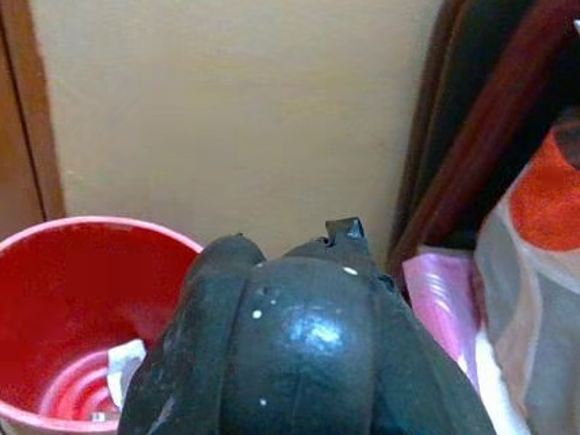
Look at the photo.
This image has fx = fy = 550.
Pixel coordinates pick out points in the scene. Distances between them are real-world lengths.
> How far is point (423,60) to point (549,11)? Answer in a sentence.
I get 169 mm.
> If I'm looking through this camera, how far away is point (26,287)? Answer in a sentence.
The camera is 662 mm from point (26,287).
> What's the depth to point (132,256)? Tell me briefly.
Close to 688 mm.
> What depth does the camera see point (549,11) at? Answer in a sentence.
The camera is 458 mm from point (549,11).
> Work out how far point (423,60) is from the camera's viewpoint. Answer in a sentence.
I'd estimate 615 mm.
